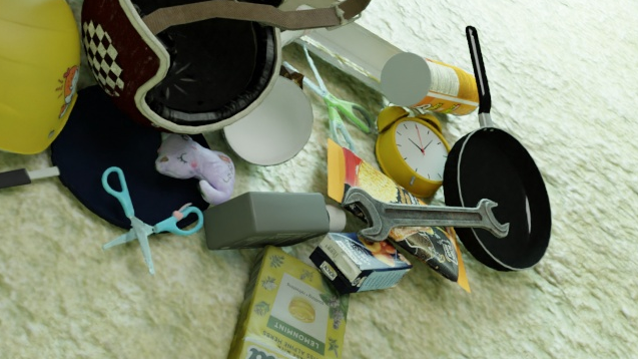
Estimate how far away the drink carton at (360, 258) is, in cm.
107.4
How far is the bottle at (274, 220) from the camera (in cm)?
104.6
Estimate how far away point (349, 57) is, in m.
1.301
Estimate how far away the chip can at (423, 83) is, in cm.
133.8
